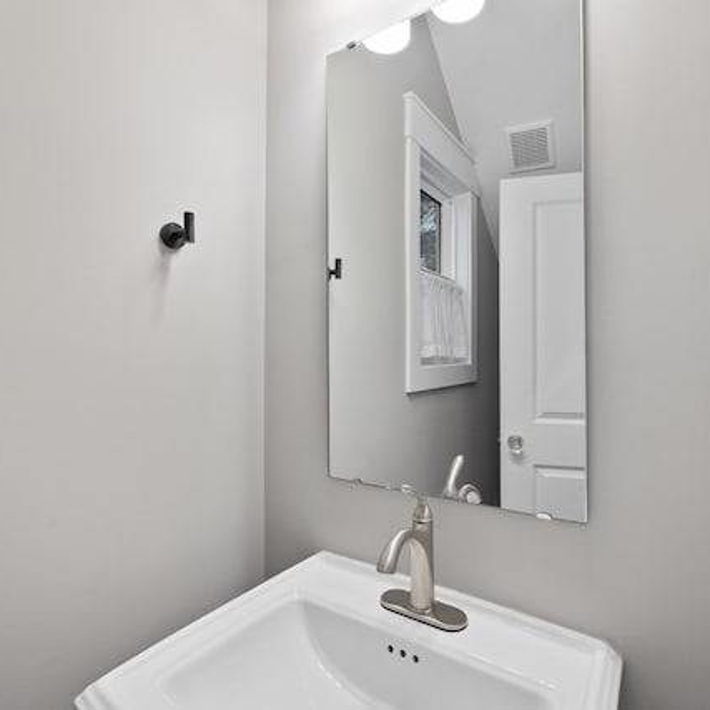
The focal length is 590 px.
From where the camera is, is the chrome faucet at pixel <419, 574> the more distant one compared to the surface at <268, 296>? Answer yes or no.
no
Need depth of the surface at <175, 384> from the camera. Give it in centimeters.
87.9 centimeters
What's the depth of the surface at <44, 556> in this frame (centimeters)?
73.8 centimeters
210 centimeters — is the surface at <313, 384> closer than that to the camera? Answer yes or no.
yes
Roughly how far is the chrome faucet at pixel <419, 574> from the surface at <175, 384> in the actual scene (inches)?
17.4 inches
